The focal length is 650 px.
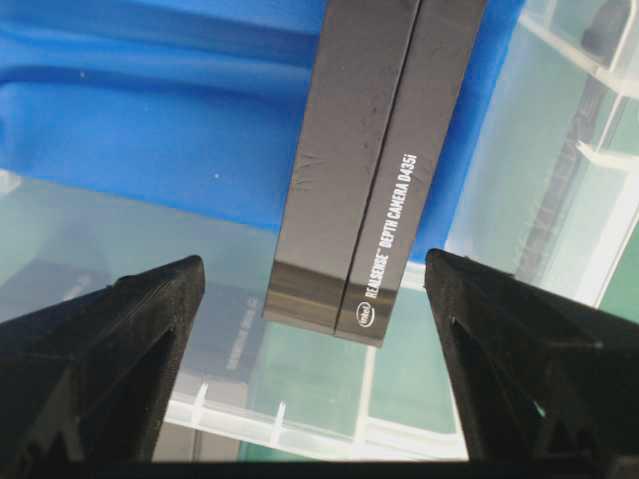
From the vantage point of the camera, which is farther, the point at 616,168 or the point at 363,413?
the point at 363,413

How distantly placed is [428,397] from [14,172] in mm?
246

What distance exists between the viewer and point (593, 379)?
84 millimetres

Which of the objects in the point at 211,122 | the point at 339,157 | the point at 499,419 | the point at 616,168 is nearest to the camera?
the point at 499,419

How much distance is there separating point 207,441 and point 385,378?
4.74 inches

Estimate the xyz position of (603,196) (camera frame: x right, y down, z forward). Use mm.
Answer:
(84, -13, 192)

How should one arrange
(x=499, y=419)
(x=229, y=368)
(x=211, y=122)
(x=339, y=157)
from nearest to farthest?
(x=499, y=419) → (x=339, y=157) → (x=229, y=368) → (x=211, y=122)

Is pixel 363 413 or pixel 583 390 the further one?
pixel 363 413

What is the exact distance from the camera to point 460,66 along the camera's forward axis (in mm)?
222

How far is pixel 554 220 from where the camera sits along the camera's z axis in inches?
8.00

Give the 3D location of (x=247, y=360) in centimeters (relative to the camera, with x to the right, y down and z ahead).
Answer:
(-3.1, 5.3, 28.3)

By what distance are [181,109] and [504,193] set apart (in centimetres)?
16.2

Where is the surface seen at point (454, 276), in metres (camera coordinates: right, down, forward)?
(0.028, 0.008, 0.134)

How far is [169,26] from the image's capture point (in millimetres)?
313

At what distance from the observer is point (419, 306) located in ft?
1.11

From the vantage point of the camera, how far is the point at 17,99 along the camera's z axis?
333 millimetres

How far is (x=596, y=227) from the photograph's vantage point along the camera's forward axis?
0.20 metres

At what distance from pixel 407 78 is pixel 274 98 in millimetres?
108

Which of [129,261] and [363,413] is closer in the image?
[363,413]

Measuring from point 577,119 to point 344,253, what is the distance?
0.318 feet

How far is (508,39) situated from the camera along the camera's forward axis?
0.30 m

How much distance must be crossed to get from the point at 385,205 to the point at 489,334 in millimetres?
135

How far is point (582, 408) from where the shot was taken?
0.259 ft
